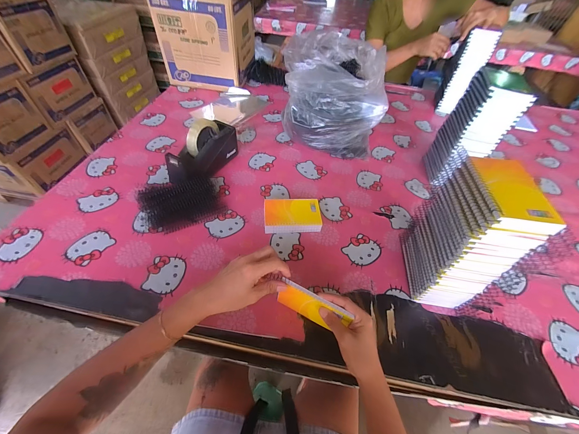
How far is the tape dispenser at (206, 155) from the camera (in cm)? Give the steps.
Edge pixels: (166, 153), (237, 153)
Physical span ≈ 18.5 cm
Span in the image = 237 − 166 = 71 px
Focal length ≈ 250 px
Depth = focal length × physical span ÷ span in the image = 250 × 18.5 ÷ 71 = 65.1 cm
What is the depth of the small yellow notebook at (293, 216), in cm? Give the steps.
Edge pixels: (263, 217), (321, 216)
Physical span ≈ 13.7 cm
Span in the image = √((321 − 263)² + (217 − 216)²) = 58 px
Depth = focal length × physical span ÷ span in the image = 250 × 13.7 ÷ 58 = 59.1 cm
